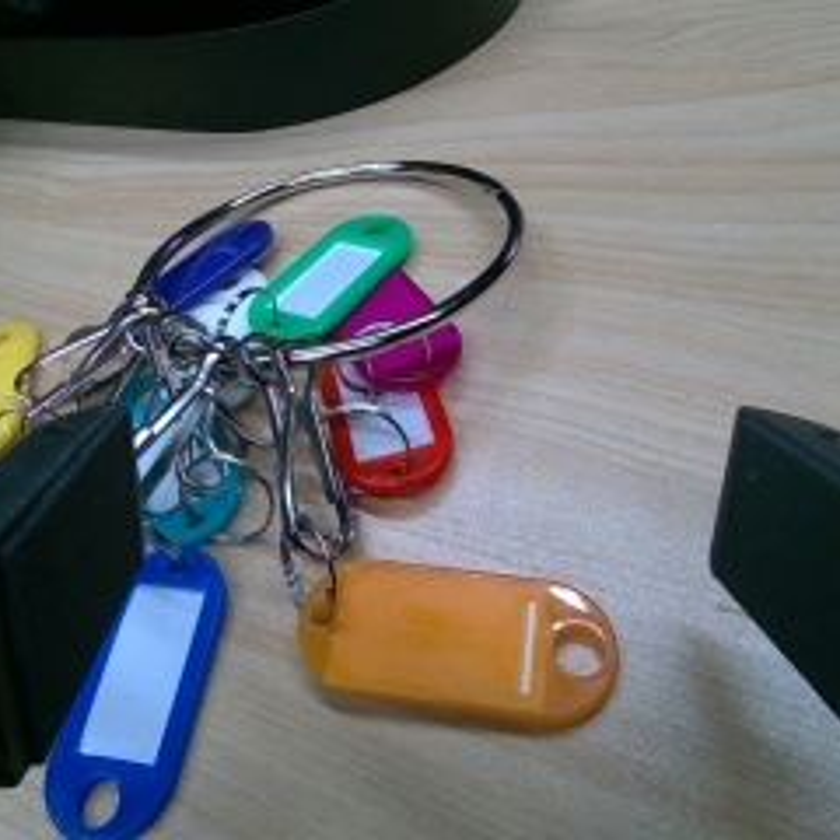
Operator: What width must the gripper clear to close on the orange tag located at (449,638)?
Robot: 21 millimetres
